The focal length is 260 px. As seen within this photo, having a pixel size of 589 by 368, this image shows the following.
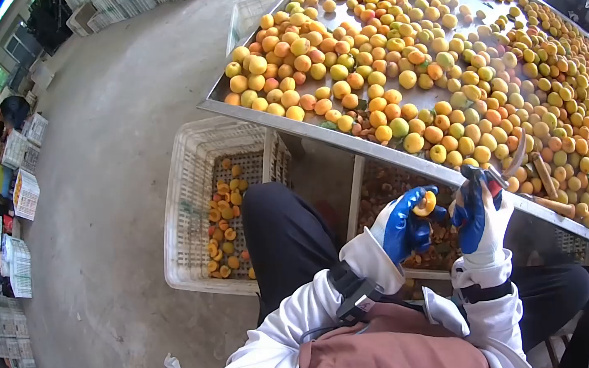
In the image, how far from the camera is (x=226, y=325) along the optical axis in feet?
2.777

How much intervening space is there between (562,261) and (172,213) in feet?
4.475

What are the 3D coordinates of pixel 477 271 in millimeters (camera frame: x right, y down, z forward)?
(247, 124, 269)

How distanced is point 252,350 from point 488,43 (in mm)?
903

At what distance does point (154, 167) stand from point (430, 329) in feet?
4.014

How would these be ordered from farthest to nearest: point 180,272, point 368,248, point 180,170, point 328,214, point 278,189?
point 328,214 → point 180,170 → point 180,272 → point 278,189 → point 368,248

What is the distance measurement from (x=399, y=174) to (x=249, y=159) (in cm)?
57.4

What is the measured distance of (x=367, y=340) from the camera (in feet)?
0.826

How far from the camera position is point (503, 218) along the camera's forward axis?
0.819 feet

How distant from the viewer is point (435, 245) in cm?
63.0

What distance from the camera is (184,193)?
803mm

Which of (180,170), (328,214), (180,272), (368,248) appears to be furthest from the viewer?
(328,214)

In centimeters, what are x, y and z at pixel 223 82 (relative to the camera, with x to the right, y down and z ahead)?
(-19.0, -25.7, 60.1)

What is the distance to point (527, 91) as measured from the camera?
1.361ft

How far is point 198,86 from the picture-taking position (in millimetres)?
1197

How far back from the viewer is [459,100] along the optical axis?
45.2 cm

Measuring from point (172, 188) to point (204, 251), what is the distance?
0.275m

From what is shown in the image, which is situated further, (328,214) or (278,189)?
(328,214)

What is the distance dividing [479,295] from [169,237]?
0.790m

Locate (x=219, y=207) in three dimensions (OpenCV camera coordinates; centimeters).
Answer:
(-29.2, 8.8, 95.1)

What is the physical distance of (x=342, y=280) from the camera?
34.0 centimetres

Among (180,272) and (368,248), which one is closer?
(368,248)

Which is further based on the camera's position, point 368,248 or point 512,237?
point 512,237
